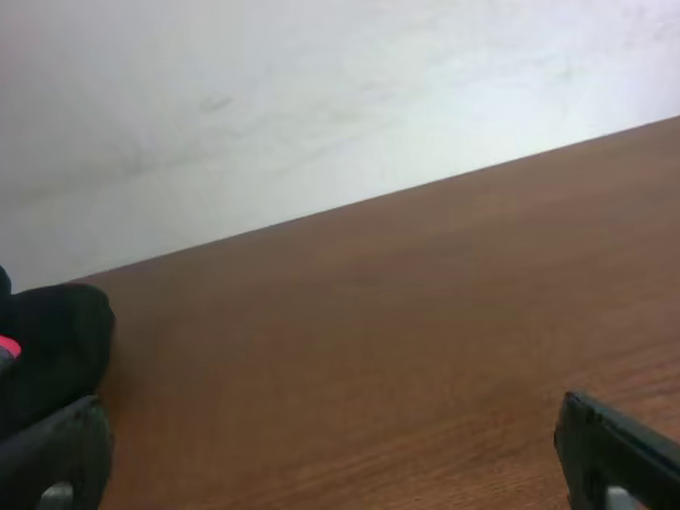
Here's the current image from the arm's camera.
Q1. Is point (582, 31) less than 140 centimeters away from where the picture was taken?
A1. Yes.

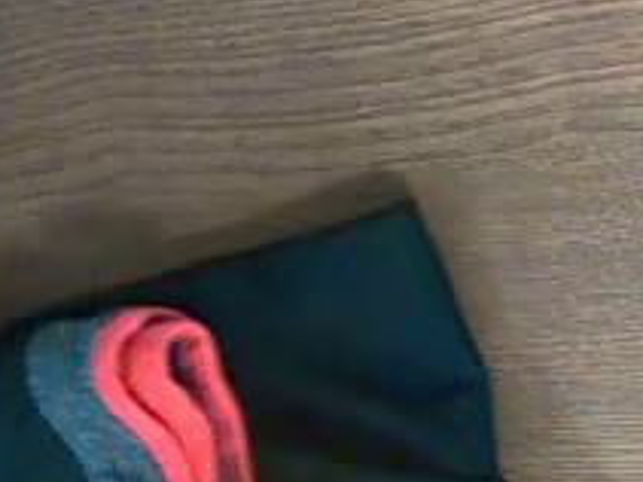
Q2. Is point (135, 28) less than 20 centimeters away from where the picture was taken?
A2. No.

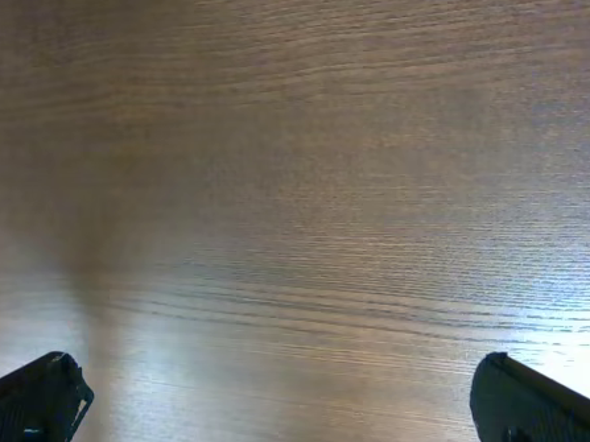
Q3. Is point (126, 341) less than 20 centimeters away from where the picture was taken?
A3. No.

